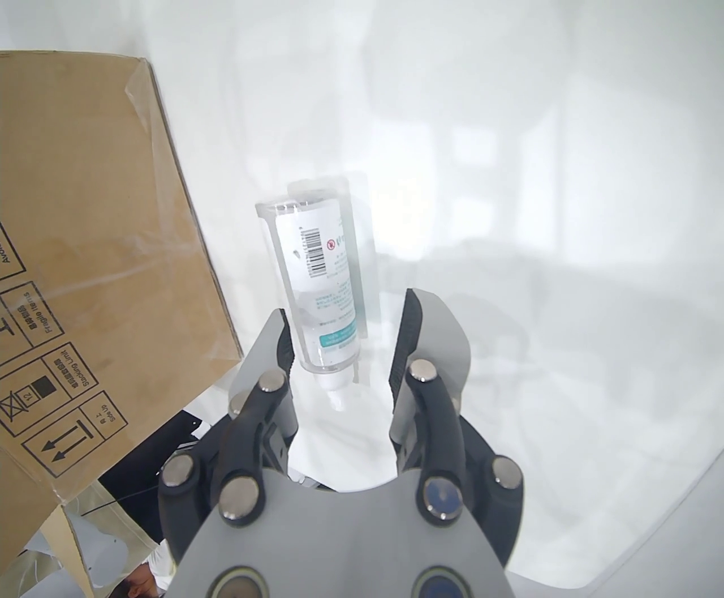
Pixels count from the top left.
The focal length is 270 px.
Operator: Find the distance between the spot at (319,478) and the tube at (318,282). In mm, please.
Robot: 285mm
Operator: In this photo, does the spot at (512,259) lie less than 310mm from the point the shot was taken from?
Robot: Yes
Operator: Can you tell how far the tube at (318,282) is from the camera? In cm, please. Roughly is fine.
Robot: 14cm
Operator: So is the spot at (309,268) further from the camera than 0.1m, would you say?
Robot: Yes
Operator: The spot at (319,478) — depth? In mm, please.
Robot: 317mm
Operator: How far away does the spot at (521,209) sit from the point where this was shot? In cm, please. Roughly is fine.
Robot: 11cm
